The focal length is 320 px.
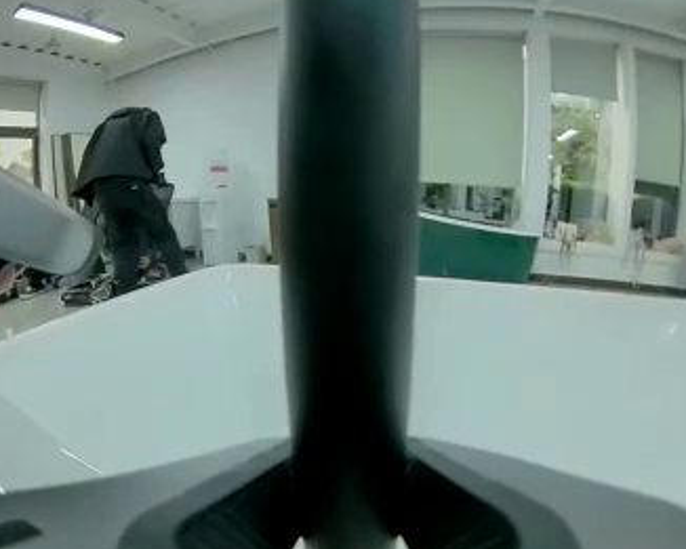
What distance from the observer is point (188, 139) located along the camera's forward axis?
11.299 ft

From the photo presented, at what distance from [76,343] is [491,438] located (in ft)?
2.834

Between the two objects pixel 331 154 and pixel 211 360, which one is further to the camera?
pixel 211 360

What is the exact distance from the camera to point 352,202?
6.2cm

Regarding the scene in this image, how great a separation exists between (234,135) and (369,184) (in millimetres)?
3770

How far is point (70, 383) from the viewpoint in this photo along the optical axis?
1.346 feet

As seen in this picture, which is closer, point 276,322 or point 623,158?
point 276,322

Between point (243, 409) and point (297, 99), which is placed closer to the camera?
point (297, 99)

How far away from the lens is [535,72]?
2.407 metres

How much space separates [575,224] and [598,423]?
2.934m

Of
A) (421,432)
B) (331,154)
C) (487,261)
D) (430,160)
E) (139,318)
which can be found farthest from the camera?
(430,160)

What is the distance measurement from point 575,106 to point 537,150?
2.094ft

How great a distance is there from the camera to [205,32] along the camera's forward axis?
2.920m

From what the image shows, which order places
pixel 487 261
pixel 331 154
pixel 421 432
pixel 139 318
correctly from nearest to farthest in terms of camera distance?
pixel 331 154 → pixel 139 318 → pixel 421 432 → pixel 487 261

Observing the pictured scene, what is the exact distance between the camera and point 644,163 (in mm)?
2327

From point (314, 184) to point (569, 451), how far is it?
87.3 centimetres

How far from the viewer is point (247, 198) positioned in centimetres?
344.0

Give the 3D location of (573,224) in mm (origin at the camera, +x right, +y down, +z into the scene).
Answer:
(2256, -504, 2661)

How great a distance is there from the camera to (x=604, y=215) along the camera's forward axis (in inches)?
103.75

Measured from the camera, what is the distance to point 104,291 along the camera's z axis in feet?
6.856

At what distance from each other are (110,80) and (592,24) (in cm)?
573.8

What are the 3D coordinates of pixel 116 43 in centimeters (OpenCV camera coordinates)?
(-273.2, -275.7, 286.0)

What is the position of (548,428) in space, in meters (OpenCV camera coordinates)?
(0.470, 0.356, 0.606)
